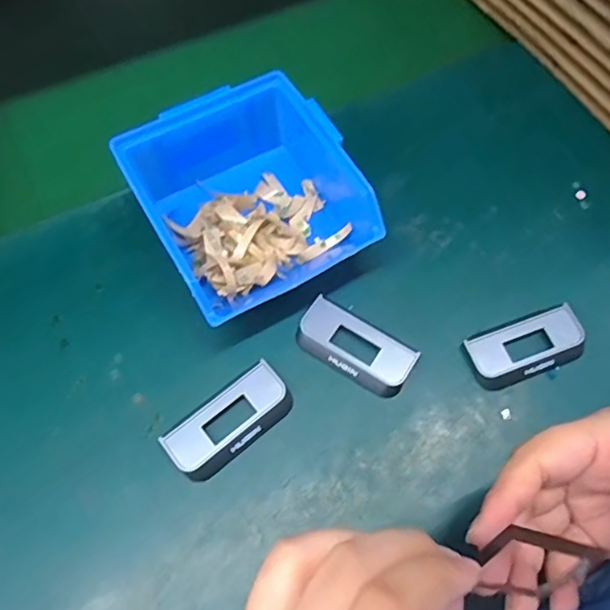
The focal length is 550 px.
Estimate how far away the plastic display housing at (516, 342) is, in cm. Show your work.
Edge pixels: (471, 368), (583, 327)
Physical size ≈ 7.5 cm
Apparent size = √((583 - 471)² + (368 - 327)²) = 119 px
Distance from the camera = focal length × physical size / apparent size = 550 × 7.5 / 119 = 34.7 cm
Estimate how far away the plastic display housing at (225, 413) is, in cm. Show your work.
Edge pixels: (174, 466), (284, 382)
Physical size ≈ 8.1 cm
Apparent size = √((284 - 174)² + (466 - 382)²) = 138 px
Distance from the camera = focal length × physical size / apparent size = 550 × 8.1 / 138 = 32.3 cm
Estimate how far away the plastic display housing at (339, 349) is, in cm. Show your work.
Edge pixels: (301, 317), (406, 379)
Physical size ≈ 7.6 cm
Apparent size = √((406 - 301)² + (379 - 317)²) = 122 px
Distance from the camera = focal length × physical size / apparent size = 550 × 7.6 / 122 = 34.3 cm
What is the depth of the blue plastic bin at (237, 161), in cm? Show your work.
Edge pixels: (200, 96), (304, 283)
Physical size ≈ 13.9 cm
Apparent size = √((304 - 200)² + (283 - 96)²) = 214 px
Distance from the camera = focal length × physical size / apparent size = 550 × 13.9 / 214 = 35.7 cm
